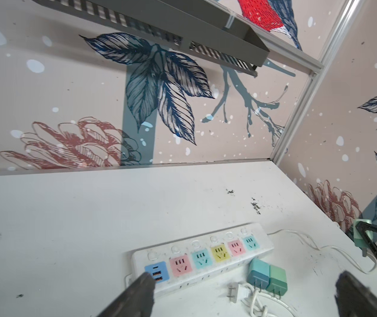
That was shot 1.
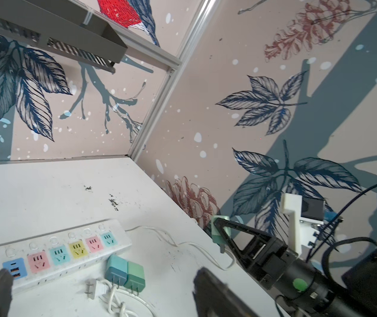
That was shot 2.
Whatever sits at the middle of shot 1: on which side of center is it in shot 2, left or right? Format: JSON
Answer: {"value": "left"}
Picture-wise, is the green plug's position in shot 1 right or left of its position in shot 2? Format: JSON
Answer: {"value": "right"}
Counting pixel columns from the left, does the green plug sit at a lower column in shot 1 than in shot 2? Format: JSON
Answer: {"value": "no"}
